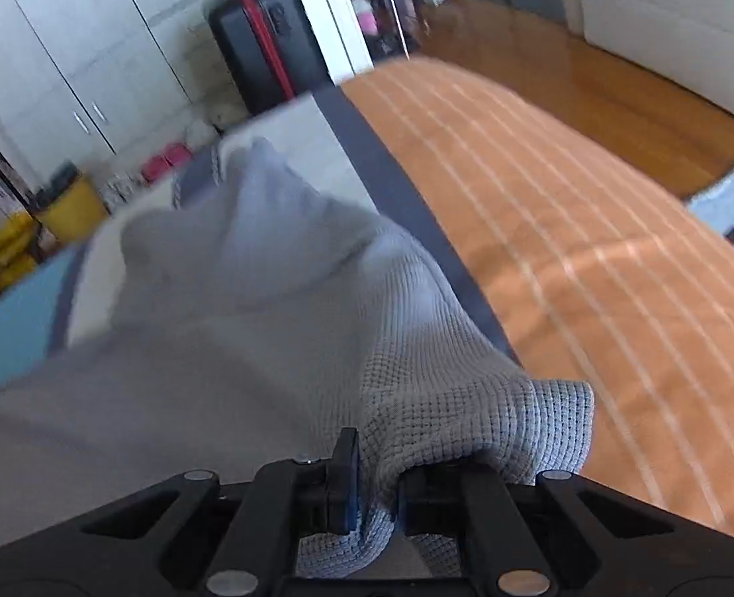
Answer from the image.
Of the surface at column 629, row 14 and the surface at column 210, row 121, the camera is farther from the surface at column 210, row 121.
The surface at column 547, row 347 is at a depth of 9 in.
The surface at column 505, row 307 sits 10 in from the camera.
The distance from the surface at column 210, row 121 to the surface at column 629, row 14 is 58 in.
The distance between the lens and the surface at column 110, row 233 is 18 in.
